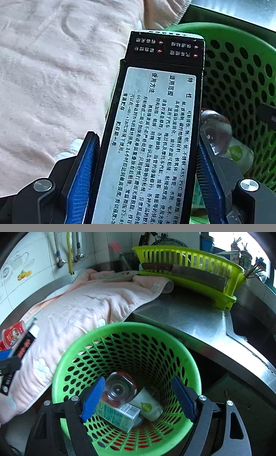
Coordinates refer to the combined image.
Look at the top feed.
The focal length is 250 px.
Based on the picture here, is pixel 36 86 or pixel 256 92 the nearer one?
pixel 36 86

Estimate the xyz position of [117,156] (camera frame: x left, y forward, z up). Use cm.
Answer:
(0.9, 10.4, -1.9)

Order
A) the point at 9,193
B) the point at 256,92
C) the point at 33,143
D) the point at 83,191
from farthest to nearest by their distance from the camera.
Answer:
the point at 256,92 > the point at 33,143 > the point at 9,193 > the point at 83,191

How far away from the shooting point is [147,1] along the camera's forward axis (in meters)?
0.291

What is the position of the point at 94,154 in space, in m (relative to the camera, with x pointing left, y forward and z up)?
(0.020, 0.110, -0.019)

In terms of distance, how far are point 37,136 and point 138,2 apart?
198mm

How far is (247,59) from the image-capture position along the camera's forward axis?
329 mm

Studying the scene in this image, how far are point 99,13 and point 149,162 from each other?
208 mm

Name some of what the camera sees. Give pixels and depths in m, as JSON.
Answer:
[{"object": "black box", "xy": [144, 157], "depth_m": 0.103}]

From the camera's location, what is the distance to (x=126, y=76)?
12.3cm

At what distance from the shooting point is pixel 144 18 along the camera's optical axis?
296 mm

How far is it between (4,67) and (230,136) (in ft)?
0.919

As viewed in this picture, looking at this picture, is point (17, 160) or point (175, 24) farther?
point (175, 24)

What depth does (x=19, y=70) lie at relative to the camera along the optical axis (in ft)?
0.684

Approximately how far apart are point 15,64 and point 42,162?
0.102m

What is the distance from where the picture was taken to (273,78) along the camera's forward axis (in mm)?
319

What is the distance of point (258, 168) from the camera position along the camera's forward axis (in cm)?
35.6

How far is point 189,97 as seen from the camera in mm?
116
